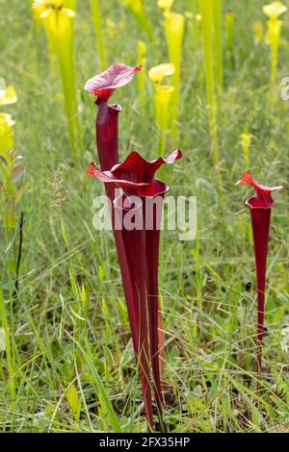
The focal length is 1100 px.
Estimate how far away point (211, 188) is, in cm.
332.4
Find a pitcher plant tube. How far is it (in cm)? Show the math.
Position in the image: (142, 258)
Opposite edges: (134, 152), (151, 429)
Size in the image = sqrt((151 - 134)**2 + (429 - 152)**2) = 278 px
Actual size ~ 57.8 cm
Distance = focal length * actual size / size in the image = 1100 * 57.8 / 278 = 228.7 cm
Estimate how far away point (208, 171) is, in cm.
338.1
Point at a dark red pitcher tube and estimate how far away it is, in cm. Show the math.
Position in the image: (153, 282)
Opposite edges: (151, 197), (159, 411)
Size in the image = sqrt((159 - 151)**2 + (411 - 197)**2) = 214 px
Actual size ~ 45.7 cm
Distance = focal length * actual size / size in the image = 1100 * 45.7 / 214 = 234.9 cm
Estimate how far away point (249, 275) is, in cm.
303.0
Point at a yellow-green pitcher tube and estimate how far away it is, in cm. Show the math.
Position in the image: (175, 60)
Opposite edges: (174, 12), (175, 142)
Size in the image = sqrt((175 - 174)**2 + (142 - 12)**2) = 130 px
Actual size ~ 40.5 cm
Distance = focal length * actual size / size in the image = 1100 * 40.5 / 130 = 342.7 cm
